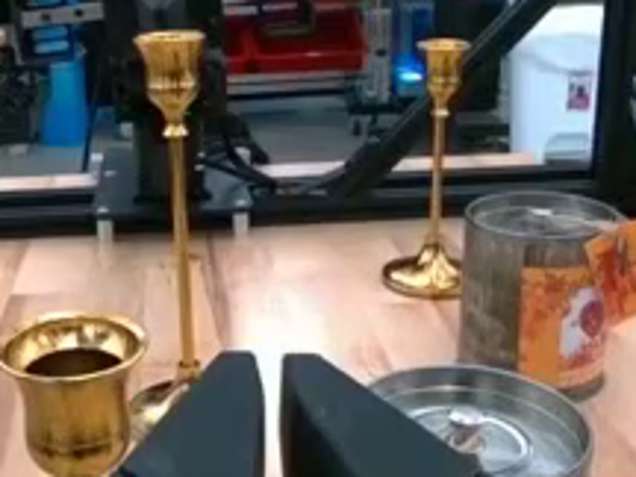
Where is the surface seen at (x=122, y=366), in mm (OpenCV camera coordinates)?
(-41, 27, 196)

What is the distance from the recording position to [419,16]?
12.961ft

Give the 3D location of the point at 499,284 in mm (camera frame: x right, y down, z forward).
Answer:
(89, 23, 496)

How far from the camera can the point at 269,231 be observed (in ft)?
2.50

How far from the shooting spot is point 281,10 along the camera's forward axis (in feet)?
2.04

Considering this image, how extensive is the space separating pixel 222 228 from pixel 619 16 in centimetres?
35.5

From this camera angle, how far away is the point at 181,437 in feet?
0.27

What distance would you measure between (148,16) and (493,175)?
0.42m

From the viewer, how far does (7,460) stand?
44.3 cm

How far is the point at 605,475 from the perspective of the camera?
448 millimetres

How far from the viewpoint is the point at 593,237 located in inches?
18.92

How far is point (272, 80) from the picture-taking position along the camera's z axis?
4.50 meters

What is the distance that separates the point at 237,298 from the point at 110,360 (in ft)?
1.41

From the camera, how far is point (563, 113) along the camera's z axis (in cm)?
350.7

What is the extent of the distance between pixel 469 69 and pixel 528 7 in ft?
0.23

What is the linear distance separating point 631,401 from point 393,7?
12.317ft

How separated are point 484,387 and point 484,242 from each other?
0.18m

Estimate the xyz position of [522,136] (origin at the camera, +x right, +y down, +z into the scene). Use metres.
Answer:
(0.725, -0.369, 3.594)
